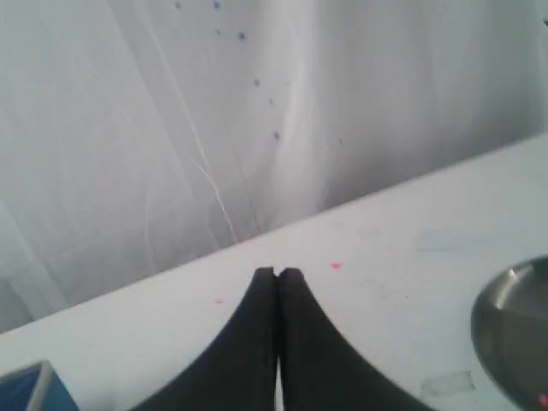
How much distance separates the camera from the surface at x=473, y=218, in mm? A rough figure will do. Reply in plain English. The surface at x=473, y=218 appears at a camera distance of 629 millimeters.
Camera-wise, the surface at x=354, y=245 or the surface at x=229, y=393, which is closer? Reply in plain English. Of the surface at x=354, y=245 and the surface at x=229, y=393, the one in front from the camera's view is the surface at x=229, y=393.
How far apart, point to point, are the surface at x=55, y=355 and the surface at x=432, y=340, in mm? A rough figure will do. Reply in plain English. The real-world distance between the surface at x=55, y=355 and the surface at x=432, y=340 is approximately 474 millimeters.
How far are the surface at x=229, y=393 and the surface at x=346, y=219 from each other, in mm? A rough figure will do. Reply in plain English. The surface at x=346, y=219 lies at a distance from the surface at x=229, y=393 of about 659 millimeters.
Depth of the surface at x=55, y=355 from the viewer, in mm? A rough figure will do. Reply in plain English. In camera coordinates, the surface at x=55, y=355 has a depth of 563 millimeters.
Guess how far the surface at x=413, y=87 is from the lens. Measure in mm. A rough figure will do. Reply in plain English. From where the picture was taken, the surface at x=413, y=87 is about 769 millimeters away.
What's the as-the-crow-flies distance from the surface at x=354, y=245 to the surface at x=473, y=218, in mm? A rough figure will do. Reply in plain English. The straight-line distance between the surface at x=354, y=245 and the surface at x=473, y=218 is 180 millimeters.
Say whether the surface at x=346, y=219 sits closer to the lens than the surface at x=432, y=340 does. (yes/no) no
